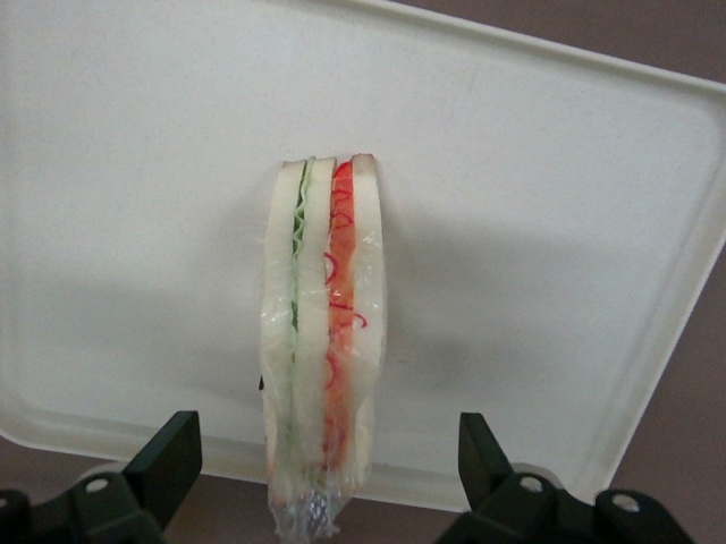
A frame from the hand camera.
Is the gap between the camera and the spot at x=410, y=389 smaller than 6 in?
1: No
2: Yes
1

Is the gap between the camera and the spot at x=347, y=362 smaller than 3 in?
1: No
2: Yes
1

Is the gap between the camera and the sandwich at pixel x=322, y=391 smaller than 4 in?
1: No
2: Yes
1

Is the gap between the camera and the spot at x=494, y=390 smaller than 13 in?
1: Yes
2: No
1

